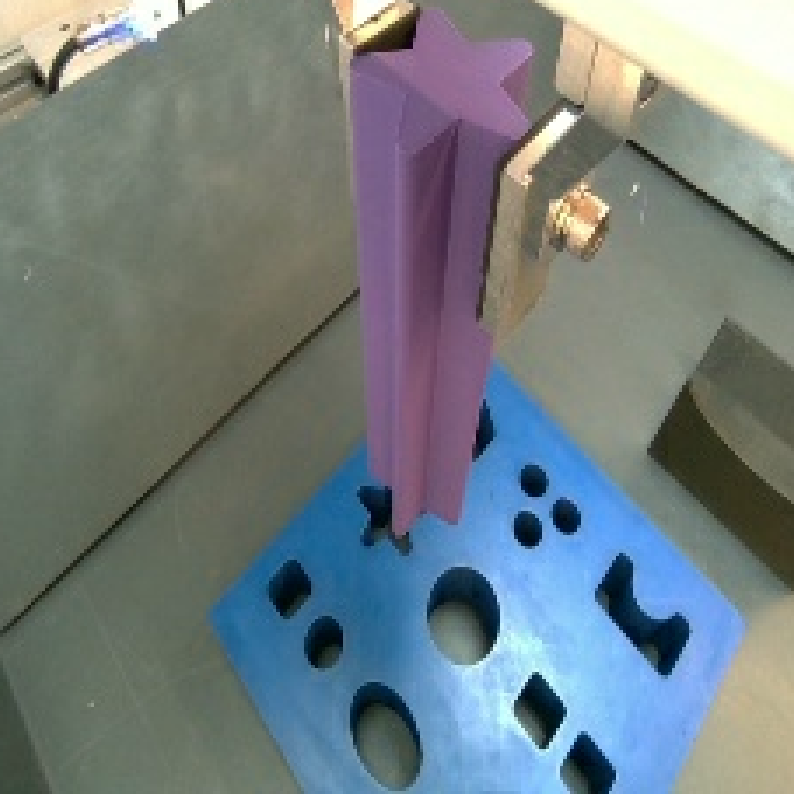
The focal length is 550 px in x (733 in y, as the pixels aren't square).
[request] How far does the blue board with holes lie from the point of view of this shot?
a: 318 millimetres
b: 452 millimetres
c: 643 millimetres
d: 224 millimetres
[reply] a
